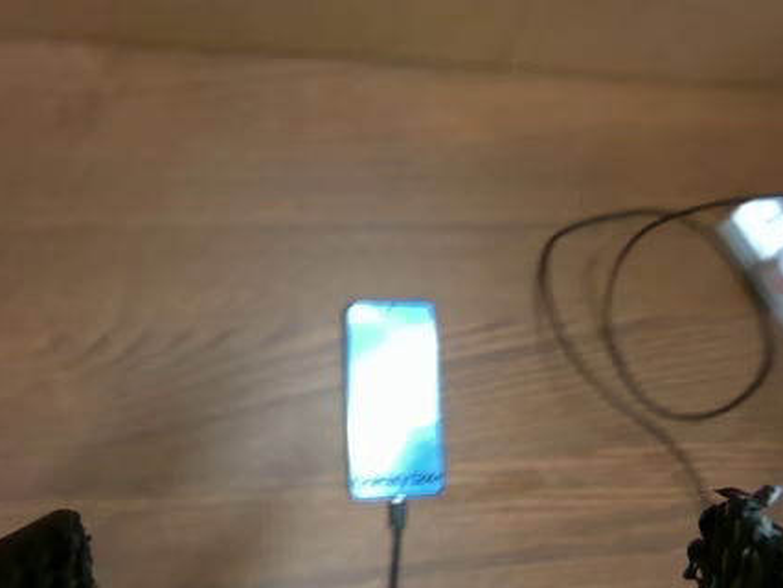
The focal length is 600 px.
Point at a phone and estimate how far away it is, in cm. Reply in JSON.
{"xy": [390, 327], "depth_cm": 49.8}
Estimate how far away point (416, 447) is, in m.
0.481
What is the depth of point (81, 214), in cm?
47.5
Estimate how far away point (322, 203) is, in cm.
52.0
